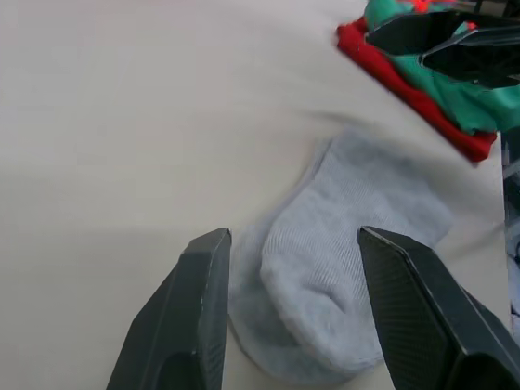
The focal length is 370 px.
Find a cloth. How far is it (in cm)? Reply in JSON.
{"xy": [474, 147], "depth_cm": 35.6}
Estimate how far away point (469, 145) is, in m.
0.357
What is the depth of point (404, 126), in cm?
32.7
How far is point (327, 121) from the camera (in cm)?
25.9
